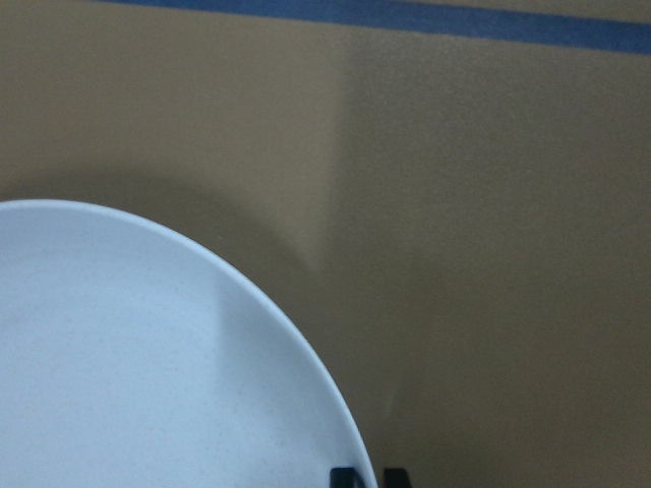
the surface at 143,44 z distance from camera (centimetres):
17.9
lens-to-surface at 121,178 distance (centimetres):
18.1
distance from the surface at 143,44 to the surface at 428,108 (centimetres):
11.0
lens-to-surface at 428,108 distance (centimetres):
16.4
